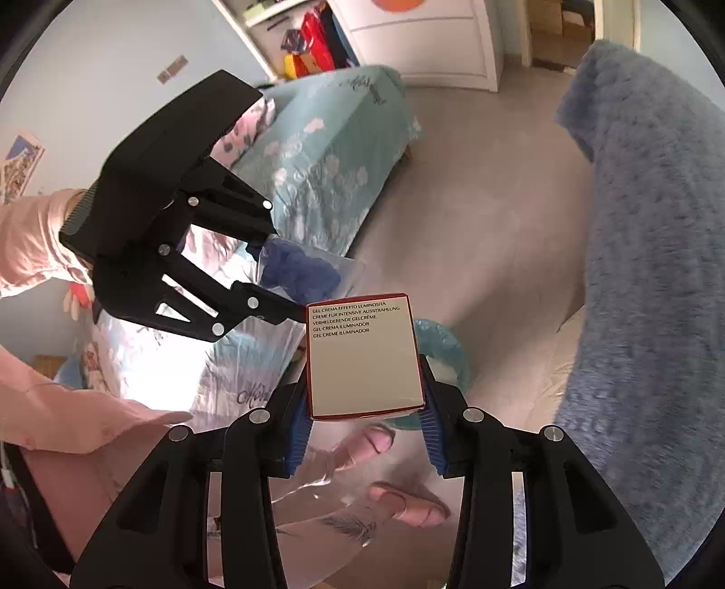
Q: Based on this photo, what's the distance between the teal floral cover located at [326, 159] and the surface at [392, 72] in cm?
A: 52.3cm
Q: In this image, which is closer: the surface at [217, 245] or the surface at [148, 309]?
A: The surface at [148, 309]
Q: Is the surface at [392, 72] less than 47cm from the camera?
A: No
Q: What's farther from the viewpoint: the teal bin located at [442, 354] or the surface at [152, 251]?
A: The teal bin located at [442, 354]
Q: Between the teal bin located at [442, 354] and the surface at [148, 309], what's the distance in cm?
A: 61.6cm
Q: Estimate the real-world distance between the surface at [230, 374] and the surface at [601, 309]. (in cm)
A: 73.9cm
Q: Could you estimate how far the teal floral cover located at [326, 159] is from the camera in cm?
A: 70.5cm
